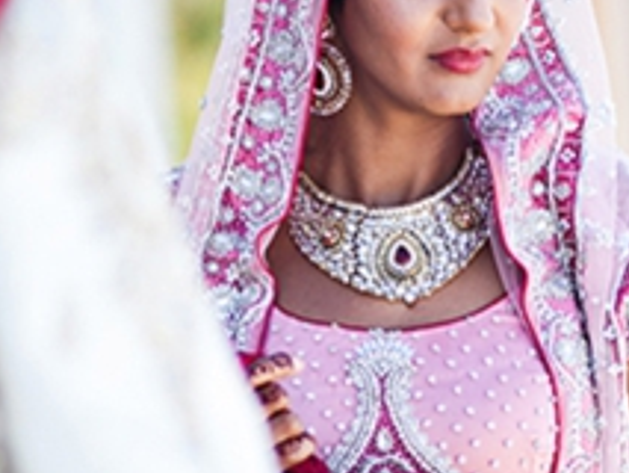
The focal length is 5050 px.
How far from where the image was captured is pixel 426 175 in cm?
473

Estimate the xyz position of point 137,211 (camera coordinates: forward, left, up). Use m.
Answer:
(2.36, 0.08, 0.01)

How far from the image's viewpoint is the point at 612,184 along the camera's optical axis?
4.71 meters

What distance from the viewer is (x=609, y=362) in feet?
14.7

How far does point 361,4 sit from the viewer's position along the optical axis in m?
4.57

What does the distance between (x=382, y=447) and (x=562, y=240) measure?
33 centimetres

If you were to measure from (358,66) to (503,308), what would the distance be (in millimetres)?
300

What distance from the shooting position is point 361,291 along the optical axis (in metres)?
4.58

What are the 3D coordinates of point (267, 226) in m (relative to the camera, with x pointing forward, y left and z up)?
(4.63, 0.04, 0.01)

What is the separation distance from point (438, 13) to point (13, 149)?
218 cm

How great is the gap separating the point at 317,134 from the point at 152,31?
12.4 meters

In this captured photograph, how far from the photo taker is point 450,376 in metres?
4.44

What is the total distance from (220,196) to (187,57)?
48.5m

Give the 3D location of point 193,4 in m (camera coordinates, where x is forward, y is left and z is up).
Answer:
(53.05, 1.27, 2.43)

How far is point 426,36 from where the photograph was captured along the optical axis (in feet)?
14.6

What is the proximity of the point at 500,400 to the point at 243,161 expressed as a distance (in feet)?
1.41

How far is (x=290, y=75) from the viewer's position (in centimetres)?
473

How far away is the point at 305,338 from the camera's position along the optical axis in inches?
177
